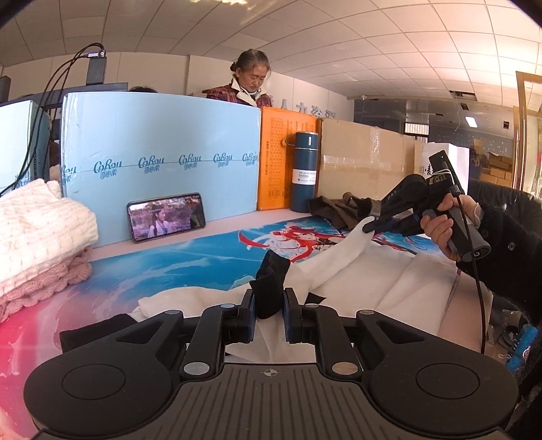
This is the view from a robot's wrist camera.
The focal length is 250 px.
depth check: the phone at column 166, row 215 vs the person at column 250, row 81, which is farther person
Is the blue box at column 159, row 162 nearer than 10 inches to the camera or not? no
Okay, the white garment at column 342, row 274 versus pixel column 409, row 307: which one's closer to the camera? pixel column 409, row 307
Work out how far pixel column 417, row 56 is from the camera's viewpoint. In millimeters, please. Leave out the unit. 2643
